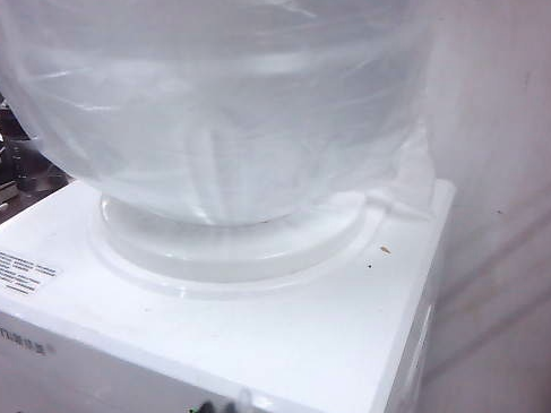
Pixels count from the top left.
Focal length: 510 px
What's the camera's distance to the spot at (422, 35)?
a: 3 inches
b: 1 inch
c: 5 inches
d: 11 inches
d
Quick one: depth of the spot at (431, 230)?
a: 15 inches
b: 7 inches
a
How far is it from the spot at (516, 173) over to the spot at (27, 101)?
a: 27 inches
b: 48 inches
c: 15 inches
c
Judging by depth only, is the spot at (406, 67) nearer to the viewer than the spot at (43, 46)?
a: No
b: Yes
a
From this vantage point, how far off is the spot at (425, 231)?
a: 10 inches
b: 29 inches
c: 21 inches
d: 14 inches
d
Range to the spot at (516, 173)?
a: 9 inches
b: 18 inches
b
Estimate depth: the spot at (27, 101).
a: 7 inches
b: 10 inches
c: 3 inches
d: 4 inches
b
Please give distance of the spot at (43, 46) from the spot at (422, 35).
a: 4 inches
b: 7 inches
c: 2 inches
b
